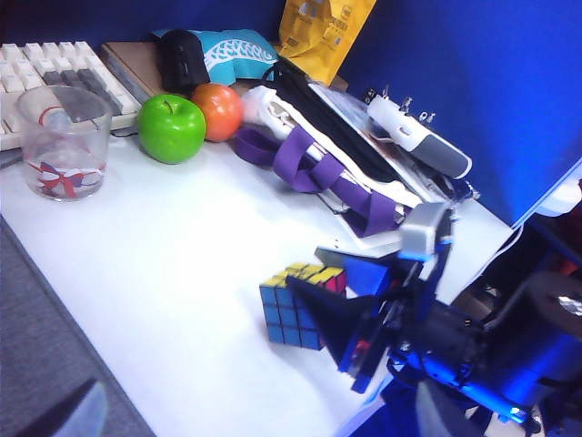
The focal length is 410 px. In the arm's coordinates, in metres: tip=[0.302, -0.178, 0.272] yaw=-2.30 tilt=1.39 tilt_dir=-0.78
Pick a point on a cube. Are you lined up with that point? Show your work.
Cube: pixel (293, 308)
Spot straight below the gripper: below the picture
Offset right in the picture: about 0.062 m
Offset up in the picture: about 0.180 m
Picture right, in the arm's axes = (cos(yaw), sin(yaw)) = (cos(-2.30), sin(-2.30)) = (-0.666, -0.746)
Picture up, in the arm's axes = (-sin(yaw), cos(yaw)) = (0.746, -0.666)
Move = offset right * picture right + offset up * picture up = 0.062 * (-0.666, -0.746) + 0.180 * (0.746, -0.666) = (0.093, -0.166) m
New position = tip + move = (0.302, -0.178) + (0.093, -0.166) = (0.395, -0.344) m
Length of the move = sqrt(0.093^2 + (-0.166)^2) = 0.190 m
Lined up (within 0.02 m)? 0.190 >= 0.02, so no
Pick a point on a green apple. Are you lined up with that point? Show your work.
Green apple: pixel (170, 128)
Spot straight below the gripper: below the picture
Offset right in the picture: about -0.097 m
Offset up in the picture: about 0.382 m
Picture right, in the arm's axes = (cos(yaw), sin(yaw)) = (cos(-2.30), sin(-2.30)) = (-0.666, -0.746)
Picture up, in the arm's axes = (-sin(yaw), cos(yaw)) = (0.746, -0.666)
Move = offset right * picture right + offset up * picture up = -0.097 * (-0.666, -0.746) + 0.382 * (0.746, -0.666) = (0.350, -0.182) m
New position = tip + move = (0.302, -0.178) + (0.350, -0.182) = (0.652, -0.360) m
Length of the move = sqrt(0.350^2 + (-0.182)^2) = 0.394 m
Lined up (within 0.02 m)? 0.394 >= 0.02, so no
